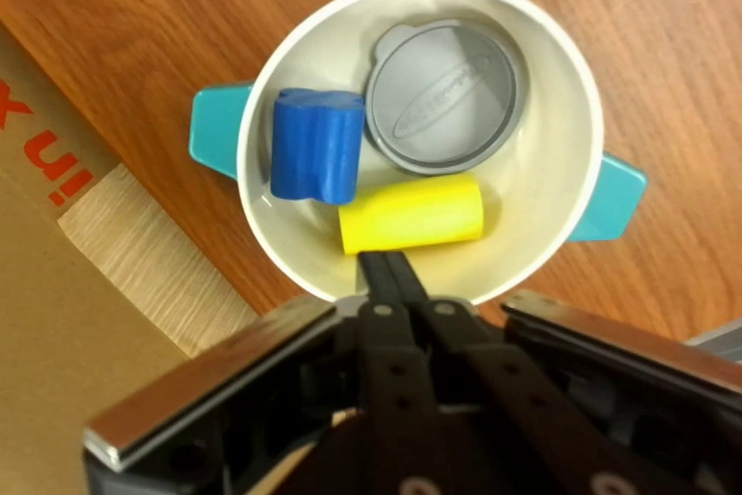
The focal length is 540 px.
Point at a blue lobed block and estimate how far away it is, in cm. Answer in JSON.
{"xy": [315, 149], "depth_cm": 21.3}
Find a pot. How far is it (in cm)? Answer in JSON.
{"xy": [567, 157], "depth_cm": 19.9}
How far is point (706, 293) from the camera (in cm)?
26.8
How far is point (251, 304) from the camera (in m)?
0.297
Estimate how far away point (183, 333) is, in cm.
28.2
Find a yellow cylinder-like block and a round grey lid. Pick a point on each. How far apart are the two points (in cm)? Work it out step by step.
Yellow cylinder-like block: pixel (414, 214), depth ≈ 23.2 cm
Round grey lid: pixel (447, 97), depth ≈ 23.5 cm
Gap in the image plane ≈ 5.4 cm
Depth gap = 23.5 − 23.2 = 0.3 cm
Straight-line distance = √(gap in the image plane² + depth gap²) = √(5.4² + 0.3²) = 5.4 cm
